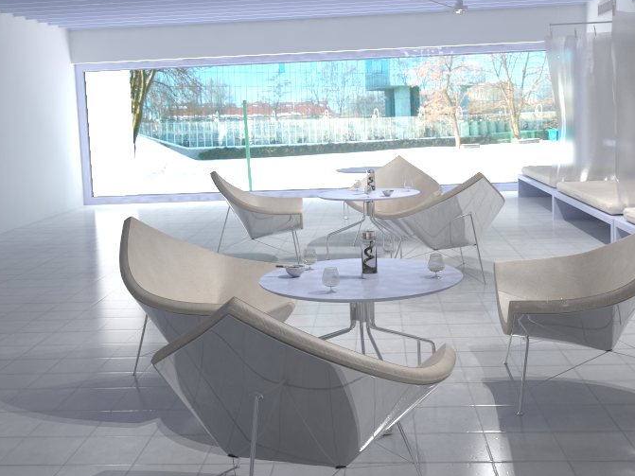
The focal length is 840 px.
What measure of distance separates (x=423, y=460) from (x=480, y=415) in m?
0.48

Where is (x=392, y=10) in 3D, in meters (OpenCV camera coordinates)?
(0.97, -2.95, 10.77)

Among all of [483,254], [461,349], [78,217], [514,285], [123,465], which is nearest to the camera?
[123,465]

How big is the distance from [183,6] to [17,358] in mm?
6156

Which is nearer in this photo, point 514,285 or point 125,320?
point 514,285

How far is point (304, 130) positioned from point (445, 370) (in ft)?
36.2

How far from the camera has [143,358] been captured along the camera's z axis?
4.28m

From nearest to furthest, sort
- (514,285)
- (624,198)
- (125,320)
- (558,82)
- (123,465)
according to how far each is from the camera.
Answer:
1. (123,465)
2. (514,285)
3. (125,320)
4. (624,198)
5. (558,82)

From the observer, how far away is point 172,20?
1098cm

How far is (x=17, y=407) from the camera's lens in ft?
11.9

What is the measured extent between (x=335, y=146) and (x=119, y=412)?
394 inches

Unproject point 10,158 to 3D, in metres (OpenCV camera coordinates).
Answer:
(-3.53, -0.92, 9.60)

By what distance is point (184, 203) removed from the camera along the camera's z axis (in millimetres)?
11602

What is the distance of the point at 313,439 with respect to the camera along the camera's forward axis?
7.63ft

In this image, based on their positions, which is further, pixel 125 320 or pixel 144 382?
pixel 125 320

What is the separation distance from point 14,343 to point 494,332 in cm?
262

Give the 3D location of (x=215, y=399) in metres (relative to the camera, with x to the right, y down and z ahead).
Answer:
(-0.28, 0.44, 2.33)

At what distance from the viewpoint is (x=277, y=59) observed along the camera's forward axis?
37.6 feet

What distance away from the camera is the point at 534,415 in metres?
3.30

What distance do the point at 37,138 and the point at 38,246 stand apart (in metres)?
2.62

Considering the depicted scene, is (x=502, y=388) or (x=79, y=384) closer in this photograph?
(x=502, y=388)

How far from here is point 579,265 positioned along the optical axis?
3.87 metres

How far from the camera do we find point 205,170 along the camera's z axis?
44.1 ft
